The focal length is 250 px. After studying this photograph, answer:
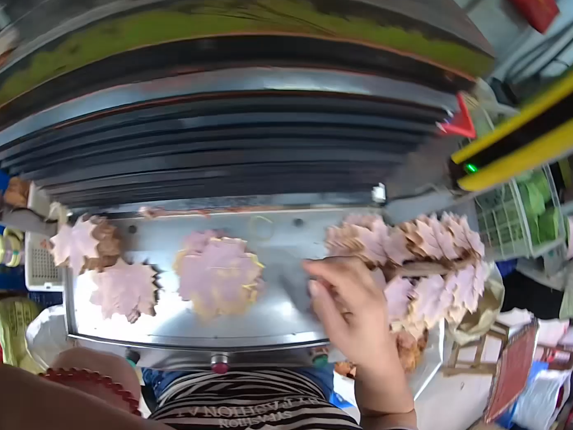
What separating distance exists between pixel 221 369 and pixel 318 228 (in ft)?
0.85

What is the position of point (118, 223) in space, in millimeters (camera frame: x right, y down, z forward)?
(-251, 10, 319)

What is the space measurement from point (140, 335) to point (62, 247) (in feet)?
0.57

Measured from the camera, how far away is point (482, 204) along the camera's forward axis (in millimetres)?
607

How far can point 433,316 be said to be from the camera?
1.013ft

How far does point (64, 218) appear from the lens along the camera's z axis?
28.1 cm

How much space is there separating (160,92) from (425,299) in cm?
38.1

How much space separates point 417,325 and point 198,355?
36.7 cm

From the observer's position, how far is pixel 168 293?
0.32m

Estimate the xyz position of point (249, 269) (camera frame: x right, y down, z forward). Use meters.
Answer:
(-0.046, 0.066, 0.304)

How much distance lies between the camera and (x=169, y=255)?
0.34 metres

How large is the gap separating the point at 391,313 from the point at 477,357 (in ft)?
3.94

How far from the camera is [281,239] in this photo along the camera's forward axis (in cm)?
36.8

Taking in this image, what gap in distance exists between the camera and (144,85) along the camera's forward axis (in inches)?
5.53

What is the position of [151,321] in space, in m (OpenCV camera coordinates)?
(-0.194, 0.154, 0.305)

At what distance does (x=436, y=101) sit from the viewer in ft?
0.56

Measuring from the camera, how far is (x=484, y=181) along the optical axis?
0.17 meters
